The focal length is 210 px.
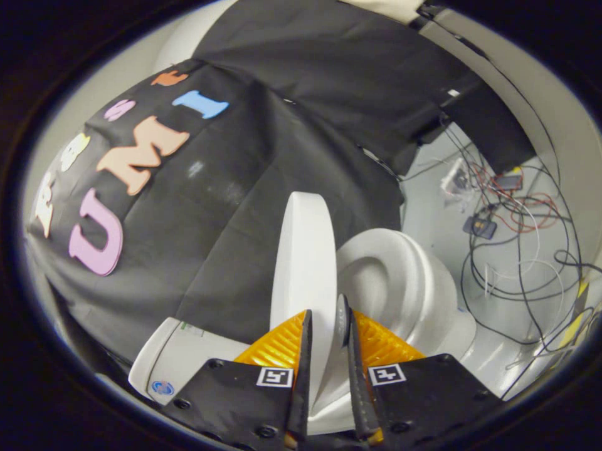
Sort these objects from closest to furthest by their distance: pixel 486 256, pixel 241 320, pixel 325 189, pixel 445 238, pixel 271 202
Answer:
pixel 486 256, pixel 445 238, pixel 241 320, pixel 271 202, pixel 325 189

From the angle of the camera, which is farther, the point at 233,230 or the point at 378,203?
the point at 378,203

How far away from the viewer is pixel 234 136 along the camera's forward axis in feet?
2.439

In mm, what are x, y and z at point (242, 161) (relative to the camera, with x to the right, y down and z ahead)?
(-229, -280, 740)

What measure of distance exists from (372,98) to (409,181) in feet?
1.773

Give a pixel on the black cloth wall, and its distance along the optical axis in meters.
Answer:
[249,187], 0.730 meters

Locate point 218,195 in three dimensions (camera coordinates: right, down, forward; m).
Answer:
(-0.292, -0.121, 0.678)

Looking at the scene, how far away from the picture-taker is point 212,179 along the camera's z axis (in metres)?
0.680

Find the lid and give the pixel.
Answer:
[305, 263]

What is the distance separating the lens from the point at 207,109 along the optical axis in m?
0.710

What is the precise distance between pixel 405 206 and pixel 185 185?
932 millimetres

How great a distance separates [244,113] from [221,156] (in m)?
0.298

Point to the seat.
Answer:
[389,281]

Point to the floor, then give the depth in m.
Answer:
(437, 207), 0.646 m

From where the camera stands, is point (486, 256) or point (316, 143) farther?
point (316, 143)

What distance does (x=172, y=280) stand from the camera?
0.555 metres

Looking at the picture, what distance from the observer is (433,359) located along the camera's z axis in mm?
52

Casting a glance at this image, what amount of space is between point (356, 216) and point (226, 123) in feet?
2.445

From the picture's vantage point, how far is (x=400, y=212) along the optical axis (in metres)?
0.963

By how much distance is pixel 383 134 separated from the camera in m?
0.909

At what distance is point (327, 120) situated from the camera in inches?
37.41
